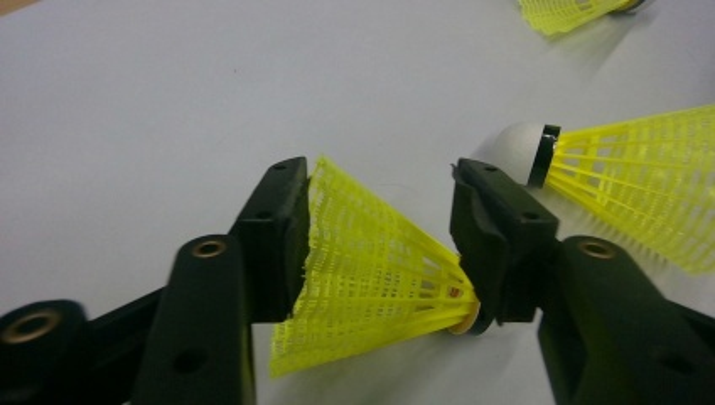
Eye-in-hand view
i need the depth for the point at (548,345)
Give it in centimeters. 7.3cm.
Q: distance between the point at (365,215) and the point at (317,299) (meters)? 0.027m.
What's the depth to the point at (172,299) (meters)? 0.060m.
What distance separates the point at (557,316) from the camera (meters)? 0.071m.
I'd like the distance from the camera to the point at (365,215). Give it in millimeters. 103mm.
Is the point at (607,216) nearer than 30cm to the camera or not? Yes.
